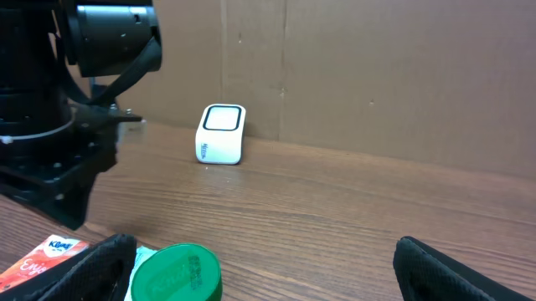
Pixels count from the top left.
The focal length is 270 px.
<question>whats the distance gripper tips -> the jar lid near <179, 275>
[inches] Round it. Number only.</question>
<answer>6</answer>
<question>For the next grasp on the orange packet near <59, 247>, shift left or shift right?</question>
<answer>left</answer>
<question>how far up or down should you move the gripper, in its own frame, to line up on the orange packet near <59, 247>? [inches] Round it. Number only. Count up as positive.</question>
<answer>-7</answer>
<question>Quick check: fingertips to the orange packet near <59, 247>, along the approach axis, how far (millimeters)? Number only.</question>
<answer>173</answer>
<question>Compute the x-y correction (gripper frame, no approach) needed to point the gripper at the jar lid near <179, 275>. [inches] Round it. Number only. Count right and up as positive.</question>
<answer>-3, -4</answer>
